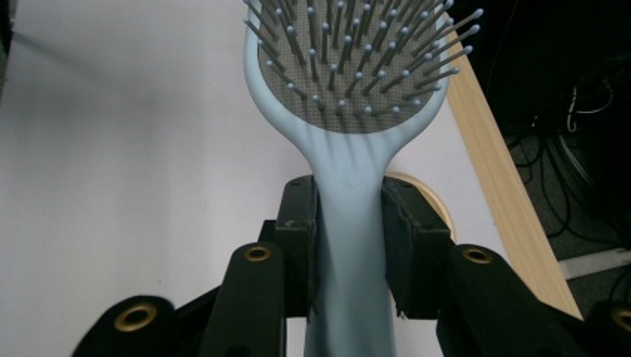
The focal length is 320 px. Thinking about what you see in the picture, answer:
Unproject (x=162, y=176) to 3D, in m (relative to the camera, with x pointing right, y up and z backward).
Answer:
(-0.147, 0.002, -0.311)

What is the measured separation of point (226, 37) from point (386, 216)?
37.9 centimetres

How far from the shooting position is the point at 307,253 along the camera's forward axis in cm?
7.3

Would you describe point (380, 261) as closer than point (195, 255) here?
Yes

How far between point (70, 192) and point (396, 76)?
30.8cm

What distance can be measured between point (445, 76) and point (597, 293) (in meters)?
1.605

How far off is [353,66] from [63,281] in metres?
0.292

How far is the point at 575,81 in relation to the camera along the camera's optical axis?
1.148 meters

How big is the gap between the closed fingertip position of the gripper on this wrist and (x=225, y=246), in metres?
0.216

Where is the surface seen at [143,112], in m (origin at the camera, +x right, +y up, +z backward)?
(-0.176, 0.068, -0.331)

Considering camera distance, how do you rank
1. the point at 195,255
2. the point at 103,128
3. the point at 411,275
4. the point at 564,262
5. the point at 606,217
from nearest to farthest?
the point at 411,275 < the point at 195,255 < the point at 103,128 < the point at 564,262 < the point at 606,217

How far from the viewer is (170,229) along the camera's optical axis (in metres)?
0.293

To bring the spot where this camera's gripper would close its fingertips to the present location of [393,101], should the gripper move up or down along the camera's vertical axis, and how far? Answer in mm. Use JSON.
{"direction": "up", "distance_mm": 30}

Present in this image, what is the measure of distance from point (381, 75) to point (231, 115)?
0.288m

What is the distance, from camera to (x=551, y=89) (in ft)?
3.866

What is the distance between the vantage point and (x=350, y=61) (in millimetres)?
95

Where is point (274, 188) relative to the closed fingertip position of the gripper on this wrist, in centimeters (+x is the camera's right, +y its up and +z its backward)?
(-5.1, -0.4, -22.3)

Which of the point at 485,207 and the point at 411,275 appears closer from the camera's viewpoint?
the point at 411,275

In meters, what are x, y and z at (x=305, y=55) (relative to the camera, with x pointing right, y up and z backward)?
(-0.003, 0.036, -0.095)

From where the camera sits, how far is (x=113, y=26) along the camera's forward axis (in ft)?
1.185

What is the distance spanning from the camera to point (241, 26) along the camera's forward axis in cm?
41.0

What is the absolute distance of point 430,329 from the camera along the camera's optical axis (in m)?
0.319

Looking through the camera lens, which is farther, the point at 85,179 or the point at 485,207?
the point at 485,207

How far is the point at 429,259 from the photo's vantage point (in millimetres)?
72

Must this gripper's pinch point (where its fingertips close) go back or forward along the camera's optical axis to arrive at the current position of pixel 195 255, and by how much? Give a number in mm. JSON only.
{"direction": "forward", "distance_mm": 178}

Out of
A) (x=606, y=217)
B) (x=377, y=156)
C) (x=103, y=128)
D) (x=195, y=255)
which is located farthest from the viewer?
(x=606, y=217)

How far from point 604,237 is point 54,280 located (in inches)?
71.30
